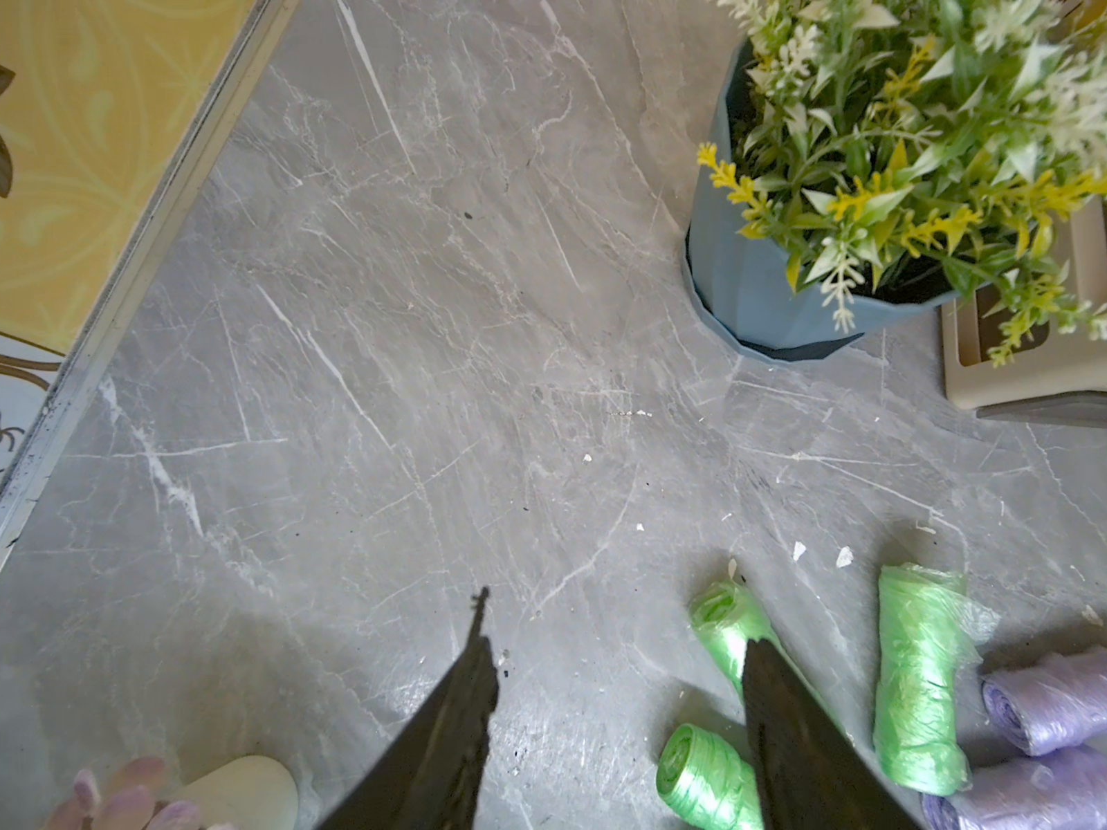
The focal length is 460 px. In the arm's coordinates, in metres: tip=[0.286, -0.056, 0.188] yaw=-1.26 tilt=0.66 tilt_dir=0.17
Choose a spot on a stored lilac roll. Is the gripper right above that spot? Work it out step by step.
Stored lilac roll: at (1073, 698)
Where the gripper would land: (580, 554)
Error right in the image ≈ 0.269 m
Error up in the image ≈ -0.072 m
Image right, in the arm's axes = (cos(yaw), sin(yaw)) = (cos(-1.26), sin(-1.26)) = (0.306, -0.952)
Image up, in the arm's axes = (-sin(yaw), cos(yaw)) = (0.952, 0.306)
Move = error right × image right + error up × image up = 0.269 × (0.306, -0.952) + (-0.072) × (0.952, 0.306) = (0.014, -0.278) m
Goal = tip + move = (0.286, -0.056) + (0.014, -0.278) = (0.300, -0.334) m
Length of the move = √(0.014² + (-0.278)²) = 0.278 m
Lined up (within 0.02 m)? 0.278 ≥ 0.02, so no
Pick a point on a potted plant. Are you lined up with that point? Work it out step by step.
Potted plant: at (921, 128)
Where the gripper would land: (580, 554)
Error right in the image ≈ 0.097 m
Error up in the image ≈ 0.137 m
Image right, in the arm's axes = (cos(yaw), sin(yaw)) = (cos(-1.26), sin(-1.26)) = (0.306, -0.952)
Image up, in the arm's axes = (-sin(yaw), cos(yaw)) = (0.952, 0.306)
Move = error right × image right + error up × image up = 0.097 × (0.306, -0.952) + 0.137 × (0.952, 0.306) = (0.160, -0.050) m
Goal = tip + move = (0.286, -0.056) + (0.160, -0.050) = (0.446, -0.106) m
Length of the move = √(0.160² + (-0.050)²) = 0.168 m
Lined up (within 0.02 m)? 0.168 ≥ 0.02, so no
